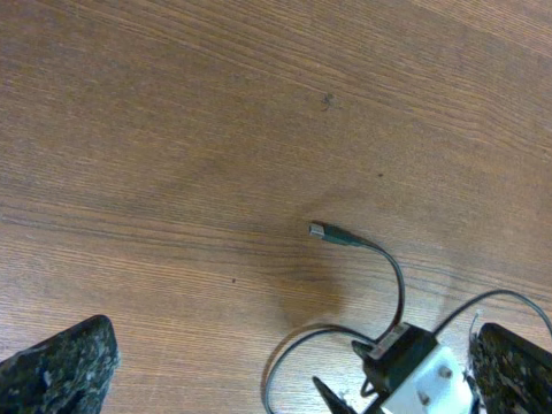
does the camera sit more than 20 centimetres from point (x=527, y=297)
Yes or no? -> yes
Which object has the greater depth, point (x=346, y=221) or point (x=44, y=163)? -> point (x=346, y=221)
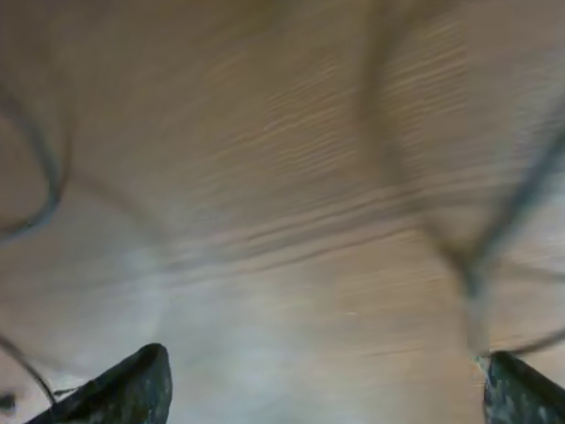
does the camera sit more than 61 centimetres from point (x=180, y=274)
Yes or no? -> no
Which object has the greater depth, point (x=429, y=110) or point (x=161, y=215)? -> point (x=161, y=215)
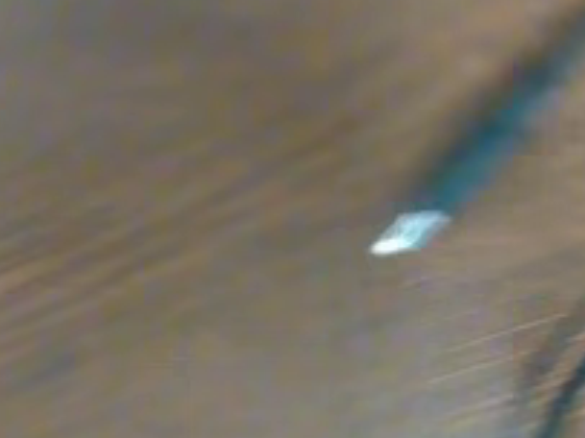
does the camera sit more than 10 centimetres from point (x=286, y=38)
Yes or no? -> yes
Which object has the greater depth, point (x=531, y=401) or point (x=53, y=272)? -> point (x=53, y=272)
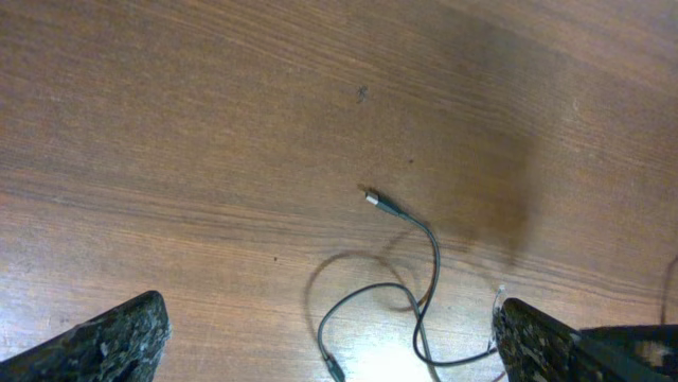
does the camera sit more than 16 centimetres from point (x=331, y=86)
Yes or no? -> yes
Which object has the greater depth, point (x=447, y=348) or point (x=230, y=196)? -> point (x=447, y=348)
